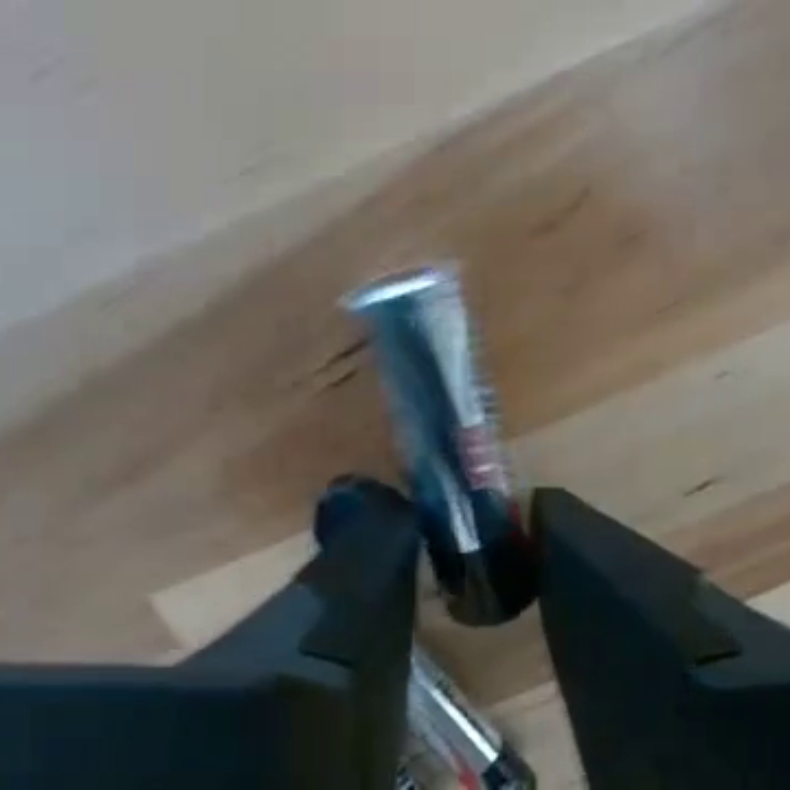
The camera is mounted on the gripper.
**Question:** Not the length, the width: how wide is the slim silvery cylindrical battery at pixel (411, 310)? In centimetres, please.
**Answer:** It measures about 1.2 centimetres.

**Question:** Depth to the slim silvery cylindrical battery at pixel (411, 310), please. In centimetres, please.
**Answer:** 8.8 centimetres.

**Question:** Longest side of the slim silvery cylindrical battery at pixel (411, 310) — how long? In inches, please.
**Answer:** It's about 1.9 inches long.

